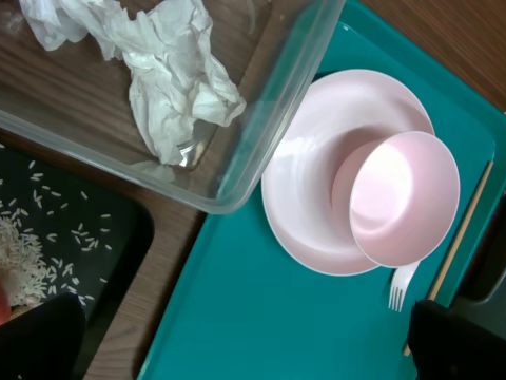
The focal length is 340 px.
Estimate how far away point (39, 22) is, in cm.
21.7
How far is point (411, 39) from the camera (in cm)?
33.2
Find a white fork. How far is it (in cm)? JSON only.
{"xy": [400, 285], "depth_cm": 36.4}
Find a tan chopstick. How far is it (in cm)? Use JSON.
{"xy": [486, 173], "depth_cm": 38.7}
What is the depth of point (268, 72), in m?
0.287
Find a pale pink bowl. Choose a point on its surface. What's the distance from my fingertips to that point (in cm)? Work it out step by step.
Where the fingertips would meet: at (244, 312), depth ≈ 9.5 cm
Pale pink bowl: at (402, 201), depth ≈ 34.6 cm
Ahead = object depth - fingertip depth = 34.6 - 9.5 = 25.1 cm
Right of the fingertips ≈ 15.7 cm
Down from the fingertips ≈ -2.4 cm
Distance = √(ahead² + right² + down²) = √(25.1² + 15.7² + (-2.4)²) = 29.7 cm
